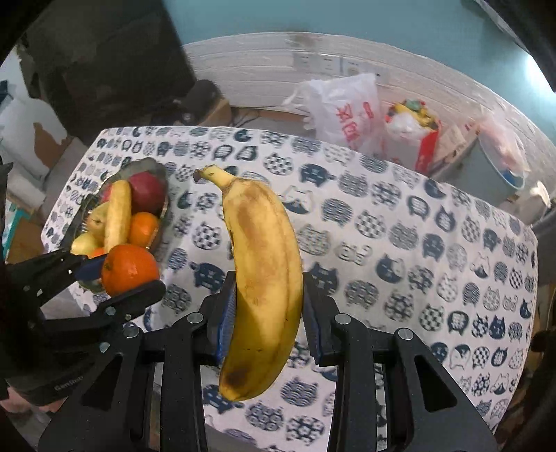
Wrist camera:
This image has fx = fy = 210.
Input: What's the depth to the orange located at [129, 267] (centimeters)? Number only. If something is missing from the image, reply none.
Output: 12.2
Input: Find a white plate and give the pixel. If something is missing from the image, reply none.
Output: none
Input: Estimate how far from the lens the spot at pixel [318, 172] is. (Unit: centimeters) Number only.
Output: 28.2
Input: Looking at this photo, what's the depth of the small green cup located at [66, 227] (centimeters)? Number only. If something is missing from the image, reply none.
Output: none
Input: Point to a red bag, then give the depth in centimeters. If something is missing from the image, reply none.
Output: [417, 136], 42.9 centimetres
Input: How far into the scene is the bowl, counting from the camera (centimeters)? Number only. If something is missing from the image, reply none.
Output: 30.9
